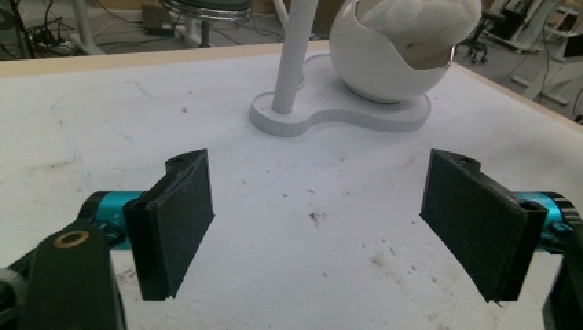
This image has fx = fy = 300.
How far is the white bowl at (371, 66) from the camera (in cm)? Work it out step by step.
True size ~ 12.3 cm
Opposite edges: (330, 34), (434, 84)
Apparent size = sqrt((434 - 330)**2 + (84 - 34)**2) = 115 px
Depth = focal length * true size / apparent size = 300 * 12.3 / 115 = 32.1 cm
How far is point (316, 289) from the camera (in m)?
0.171
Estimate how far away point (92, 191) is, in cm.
18.7
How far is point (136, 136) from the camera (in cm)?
23.4
